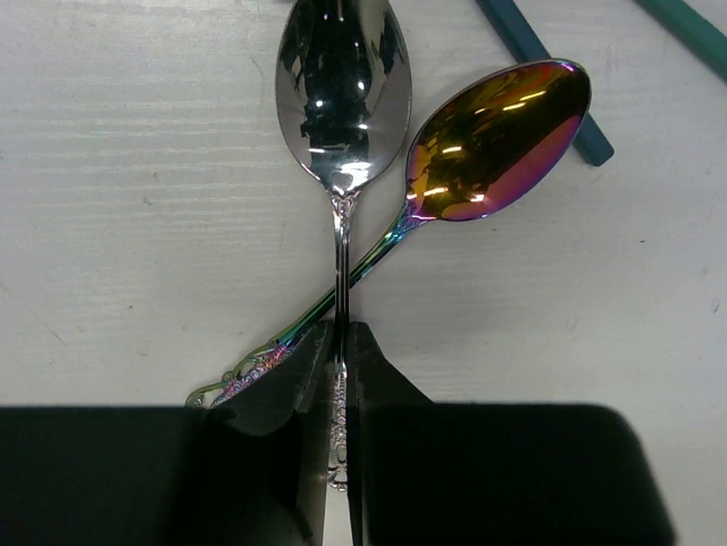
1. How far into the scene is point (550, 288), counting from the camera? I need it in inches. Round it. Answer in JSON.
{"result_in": 6}
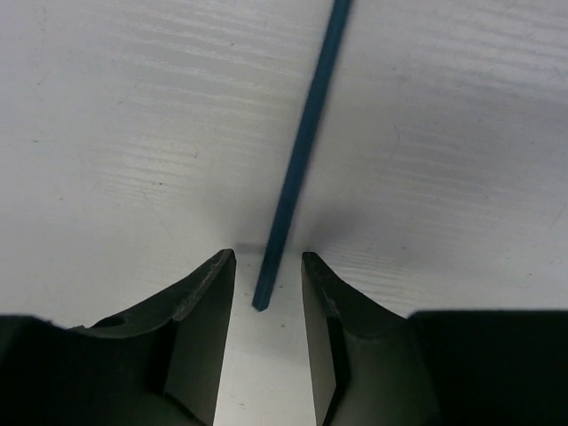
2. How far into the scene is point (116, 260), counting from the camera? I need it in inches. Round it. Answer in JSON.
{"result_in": 7}
